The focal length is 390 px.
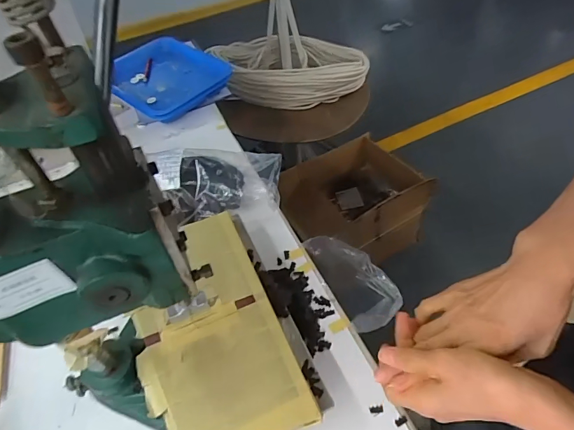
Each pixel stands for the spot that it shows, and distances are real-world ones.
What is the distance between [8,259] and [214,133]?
624mm

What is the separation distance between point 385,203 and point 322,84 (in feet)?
1.671

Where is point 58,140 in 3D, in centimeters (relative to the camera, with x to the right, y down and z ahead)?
(-12.4, -4.1, 21.3)

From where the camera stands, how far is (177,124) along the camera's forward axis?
882 mm

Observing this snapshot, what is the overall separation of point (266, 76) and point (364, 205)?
0.626m

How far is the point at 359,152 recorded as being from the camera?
151.1cm

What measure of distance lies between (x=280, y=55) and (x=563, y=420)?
1551mm

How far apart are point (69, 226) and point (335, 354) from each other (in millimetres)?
366

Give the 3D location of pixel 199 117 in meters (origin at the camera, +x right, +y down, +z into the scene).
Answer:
(-0.200, -0.223, 0.892)

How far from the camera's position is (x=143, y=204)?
0.281 metres

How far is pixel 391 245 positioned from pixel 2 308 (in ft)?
4.802

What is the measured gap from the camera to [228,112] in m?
1.426

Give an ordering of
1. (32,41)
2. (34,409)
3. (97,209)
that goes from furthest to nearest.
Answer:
(34,409)
(97,209)
(32,41)

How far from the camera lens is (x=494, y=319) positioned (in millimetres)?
317

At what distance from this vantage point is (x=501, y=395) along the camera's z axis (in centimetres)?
27.8

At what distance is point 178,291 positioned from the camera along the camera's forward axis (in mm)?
356

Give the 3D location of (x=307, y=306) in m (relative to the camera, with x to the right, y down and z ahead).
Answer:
(0.028, 0.130, 0.554)

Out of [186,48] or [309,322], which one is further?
[186,48]

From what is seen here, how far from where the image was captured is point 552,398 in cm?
26.5

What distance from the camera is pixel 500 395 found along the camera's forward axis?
27.8 centimetres

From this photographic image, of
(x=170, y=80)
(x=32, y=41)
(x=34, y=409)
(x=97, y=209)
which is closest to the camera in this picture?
(x=32, y=41)

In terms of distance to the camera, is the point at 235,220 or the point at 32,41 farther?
the point at 235,220

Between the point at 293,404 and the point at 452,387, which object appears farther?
the point at 293,404
